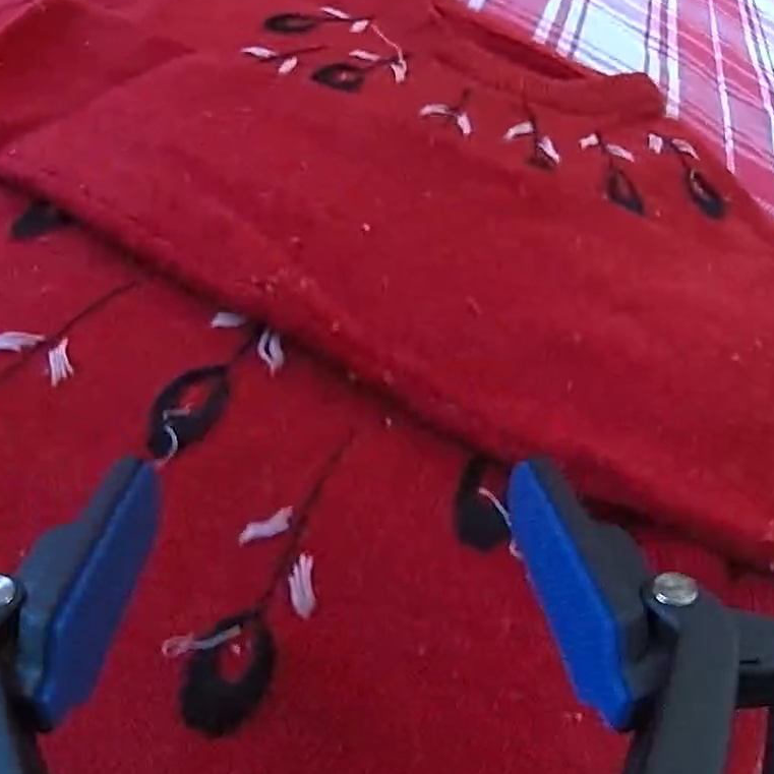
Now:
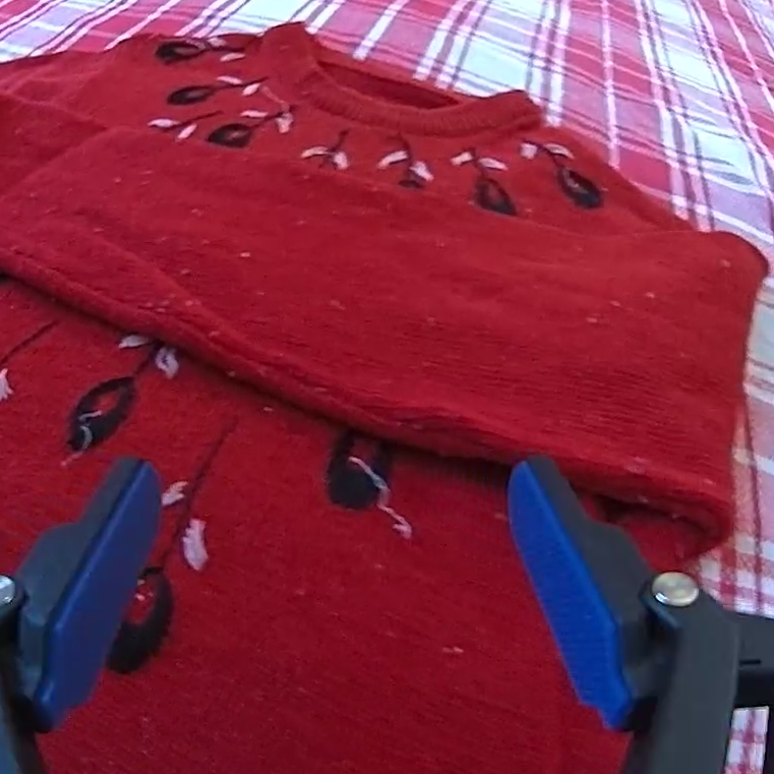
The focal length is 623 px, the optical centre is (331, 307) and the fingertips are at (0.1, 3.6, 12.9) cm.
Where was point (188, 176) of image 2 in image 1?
[294, 121]
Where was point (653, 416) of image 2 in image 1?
out of view
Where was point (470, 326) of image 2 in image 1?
[611, 349]
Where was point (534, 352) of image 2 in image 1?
[676, 389]
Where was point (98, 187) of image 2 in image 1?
[184, 122]
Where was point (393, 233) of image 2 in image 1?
[526, 223]
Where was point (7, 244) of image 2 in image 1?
[73, 180]
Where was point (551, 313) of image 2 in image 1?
[692, 344]
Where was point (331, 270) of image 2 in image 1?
[460, 259]
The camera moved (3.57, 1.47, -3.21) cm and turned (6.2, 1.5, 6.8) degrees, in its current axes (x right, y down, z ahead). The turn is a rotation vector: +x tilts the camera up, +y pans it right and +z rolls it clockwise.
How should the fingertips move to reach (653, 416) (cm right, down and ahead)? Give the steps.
Match in image 1: out of view, so can't triangulate
Depth by eye ≈ 17.2 cm
Right of the camera ≈ 10.0 cm
Down from the camera ≈ 3.4 cm
Offset = (right, down, depth) - fingertips = (10.0, 3.4, 17.2) - (0.1, 3.6, 12.9) = (9.9, -0.2, 4.3) cm
Would the fingertips close on that exact spot? no
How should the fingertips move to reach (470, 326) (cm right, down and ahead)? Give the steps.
Match in image 1: (611, 349)
Lens distortion: too large to triangulate
Depth by eye ≈ 19.9 cm
Right of the camera = (x - centre x) * depth / focal length = (470 - 331) * 19.9 / 623 = 4.4 cm
Down from the camera = (y - centre y) * depth / focal length = (326 - 307) * 19.9 / 623 = 0.6 cm
Offset = (right, down, depth) - fingertips = (4.4, 0.6, 19.9) - (0.1, 3.6, 12.9) = (4.3, -3.0, 7.0) cm
Would the fingertips close on that exact spot? no
